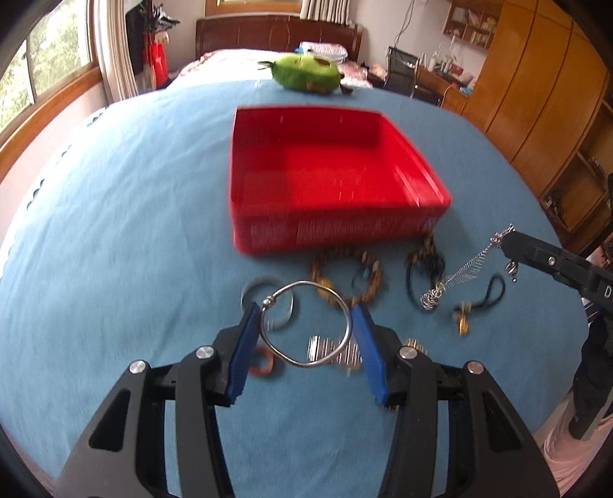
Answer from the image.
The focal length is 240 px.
Prompt: depth check: point (446, 146) beyond point (327, 303)? Answer yes or no.
Response: yes

Prompt: depth check: point (359, 326) beyond point (223, 296)? Answer yes or no.
Response: no

Prompt: depth check: point (441, 118) beyond point (317, 116)? Answer yes or no.
Response: yes

Prompt: Work out how far point (138, 220) is from the camera's viewpoint. Answer in mm.
Response: 247 mm

Prompt: Point (446, 146) from point (359, 326), distance (mm)?
Response: 559 mm

